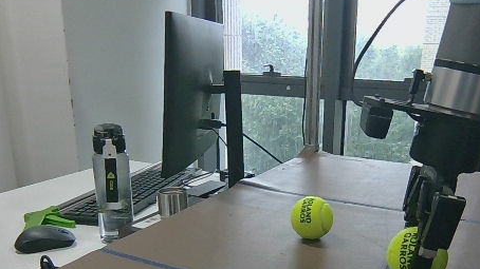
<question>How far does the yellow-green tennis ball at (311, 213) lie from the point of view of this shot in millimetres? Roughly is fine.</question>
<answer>771 mm</answer>
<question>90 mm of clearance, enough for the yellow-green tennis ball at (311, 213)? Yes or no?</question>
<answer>yes</answer>
